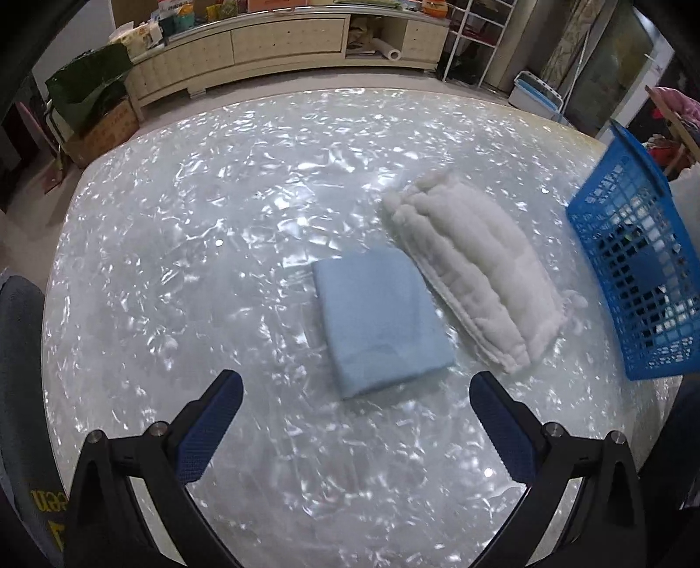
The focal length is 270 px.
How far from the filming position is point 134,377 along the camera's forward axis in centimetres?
13.0

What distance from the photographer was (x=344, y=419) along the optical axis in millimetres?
141

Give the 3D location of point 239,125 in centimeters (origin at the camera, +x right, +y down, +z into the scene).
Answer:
(-12.0, -17.6, 22.3)

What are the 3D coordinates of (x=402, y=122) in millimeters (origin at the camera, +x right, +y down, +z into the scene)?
(54, -188, 248)

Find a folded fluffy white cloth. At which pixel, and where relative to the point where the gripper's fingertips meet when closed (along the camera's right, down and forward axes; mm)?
[473, 271], offset (77, -48, 31)

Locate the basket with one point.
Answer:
(630, 261)

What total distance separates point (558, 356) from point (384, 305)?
0.156m

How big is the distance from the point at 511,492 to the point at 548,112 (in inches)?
79.25

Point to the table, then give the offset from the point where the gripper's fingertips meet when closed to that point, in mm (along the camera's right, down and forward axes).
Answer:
(197, 261), offset (-110, -56, 34)

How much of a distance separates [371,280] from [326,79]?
1.376 m

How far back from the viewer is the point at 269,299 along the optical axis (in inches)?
6.37

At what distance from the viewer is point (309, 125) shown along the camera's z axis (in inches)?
9.02

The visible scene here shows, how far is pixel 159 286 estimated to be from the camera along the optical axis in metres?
0.155

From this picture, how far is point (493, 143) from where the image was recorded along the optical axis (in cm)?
26.0

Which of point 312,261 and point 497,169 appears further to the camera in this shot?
point 497,169

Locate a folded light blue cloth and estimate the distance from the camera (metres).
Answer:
(378, 318), 0.154 metres

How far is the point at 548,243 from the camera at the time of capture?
0.688ft

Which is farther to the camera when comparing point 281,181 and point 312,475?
point 281,181

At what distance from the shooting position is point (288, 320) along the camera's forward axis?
159 millimetres

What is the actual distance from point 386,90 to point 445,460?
398mm

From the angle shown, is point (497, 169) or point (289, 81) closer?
point (497, 169)
